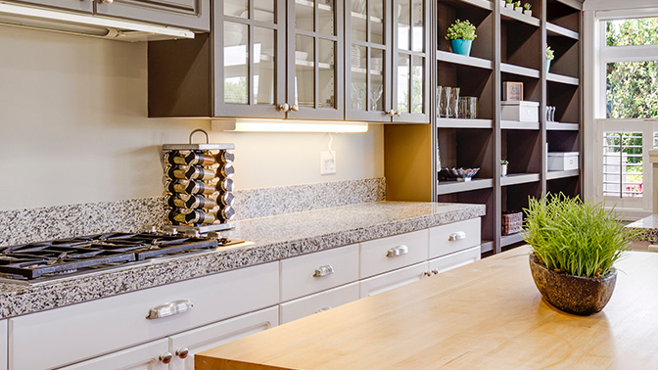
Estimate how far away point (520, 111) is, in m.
5.371
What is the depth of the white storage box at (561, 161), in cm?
628.1
